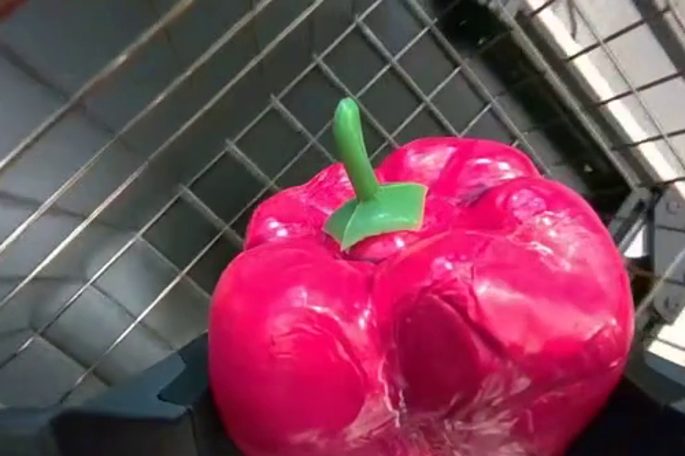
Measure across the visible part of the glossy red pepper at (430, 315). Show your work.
Physical size ≈ 6.6 cm
Opposite edges: (210, 315), (633, 315)
Apparent size = 633 − 210 = 423 px
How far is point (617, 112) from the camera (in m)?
0.258
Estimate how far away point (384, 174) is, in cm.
9.4
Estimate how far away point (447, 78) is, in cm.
23.6
